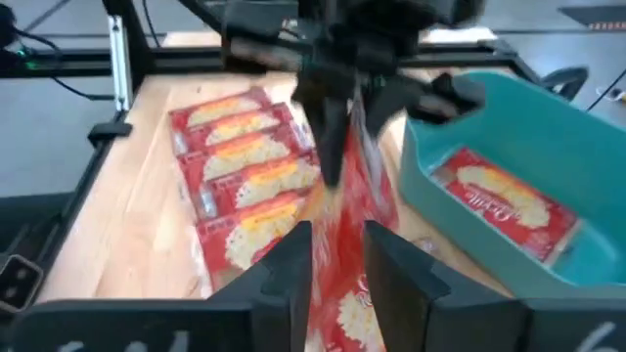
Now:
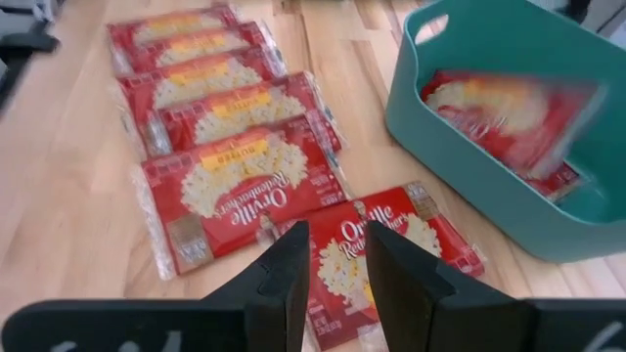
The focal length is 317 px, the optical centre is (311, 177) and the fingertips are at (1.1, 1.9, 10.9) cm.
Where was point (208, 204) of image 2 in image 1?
[246, 258]
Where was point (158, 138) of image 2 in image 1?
[207, 204]
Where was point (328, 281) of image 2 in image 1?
[345, 326]
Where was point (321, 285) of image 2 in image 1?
[339, 329]
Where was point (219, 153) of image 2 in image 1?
[256, 215]
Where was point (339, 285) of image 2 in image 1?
[356, 330]
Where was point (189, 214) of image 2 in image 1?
[230, 266]
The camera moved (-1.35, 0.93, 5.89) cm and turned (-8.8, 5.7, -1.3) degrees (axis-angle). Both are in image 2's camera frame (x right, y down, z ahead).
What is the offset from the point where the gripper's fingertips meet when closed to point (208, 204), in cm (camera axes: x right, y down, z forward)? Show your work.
In image 1: (246, 258)
Lens distortion: small
Corrected for the turn = (246, 258) rotated by (8.8, -5.7, 1.3) degrees = (213, 207)
Parallax in x = 213 - 208 = 5 px, too small to triangulate
Depth by eye ≈ 26.7 cm
Right of the camera = (x - centre x) * depth / focal length = (208 - 311) * 26.7 / 317 = -8.7 cm
Down from the camera = (y - centre y) * depth / focal length = (204 - 177) * 26.7 / 317 = 2.3 cm
From the fingertips = (right, down, depth) - fingertips = (-8.7, 2.3, 26.7) - (1.1, 1.9, 10.9) = (-9.8, 0.4, 15.8) cm
Between the fingers? no
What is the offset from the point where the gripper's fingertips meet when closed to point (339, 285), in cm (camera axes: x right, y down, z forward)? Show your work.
In image 1: (356, 330)
Lens distortion: small
Corrected for the turn = (356, 330) rotated by (8.8, -5.7, 1.3) degrees = (320, 273)
Parallax in x = 320 - 339 = -19 px
Pixels from centre = 320 - 311 = 9 px
Depth = (focal length * move right - pixels from centre * move ahead) / parallax = (317 * (-1.35) - 9 * 5.89) / (-19) = (-427.95 - 53.01) / (-19) = -480.96 / (-19) = 25.3 cm
Right of the camera = (x - centre x) * depth / focal length = (339 - 311) * 25.3 / 317 = 2.2 cm
Down from the camera = (y - centre y) * depth / focal length = (285 - 177) * 25.3 / 317 = 8.6 cm
From the fingertips = (right, down, depth) - fingertips = (2.2, 8.6, 25.3) - (1.1, 1.9, 10.9) = (1.1, 6.7, 14.4) cm
Between the fingers? no
